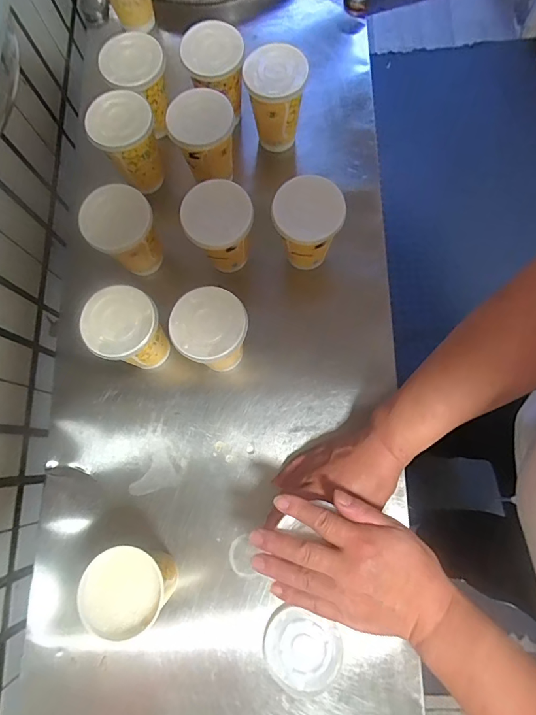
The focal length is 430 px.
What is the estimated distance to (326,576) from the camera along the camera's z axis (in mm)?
361

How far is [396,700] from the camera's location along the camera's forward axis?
0.44 meters

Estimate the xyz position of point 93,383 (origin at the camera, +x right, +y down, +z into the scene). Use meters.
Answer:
(-0.250, 0.037, 0.617)

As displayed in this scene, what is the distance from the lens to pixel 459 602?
1.120ft

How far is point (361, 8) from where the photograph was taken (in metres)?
0.64

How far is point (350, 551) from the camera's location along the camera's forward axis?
35.9 centimetres

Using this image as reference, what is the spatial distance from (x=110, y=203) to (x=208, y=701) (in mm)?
540

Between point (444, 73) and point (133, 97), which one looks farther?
point (444, 73)

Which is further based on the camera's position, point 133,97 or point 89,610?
point 133,97

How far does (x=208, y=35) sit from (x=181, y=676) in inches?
28.79

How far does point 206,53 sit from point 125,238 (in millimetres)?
252

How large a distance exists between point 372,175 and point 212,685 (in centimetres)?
64.1

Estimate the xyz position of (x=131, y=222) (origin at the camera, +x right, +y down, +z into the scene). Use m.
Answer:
(-0.152, -0.150, 0.478)

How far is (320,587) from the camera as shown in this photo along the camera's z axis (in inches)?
14.16

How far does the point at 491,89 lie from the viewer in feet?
4.90

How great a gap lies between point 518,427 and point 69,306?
643 millimetres

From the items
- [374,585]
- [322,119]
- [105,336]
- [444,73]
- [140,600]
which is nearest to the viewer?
[374,585]

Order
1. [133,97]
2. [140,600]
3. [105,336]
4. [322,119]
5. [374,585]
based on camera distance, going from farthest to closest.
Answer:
[322,119] > [133,97] > [105,336] > [140,600] > [374,585]

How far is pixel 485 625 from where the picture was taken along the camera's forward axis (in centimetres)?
33.0

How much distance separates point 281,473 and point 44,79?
64.3 centimetres

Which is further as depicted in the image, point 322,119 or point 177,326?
point 322,119

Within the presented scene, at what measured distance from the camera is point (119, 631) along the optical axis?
1.259 ft

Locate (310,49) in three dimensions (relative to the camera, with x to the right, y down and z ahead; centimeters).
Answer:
(6.2, -45.4, 63.4)
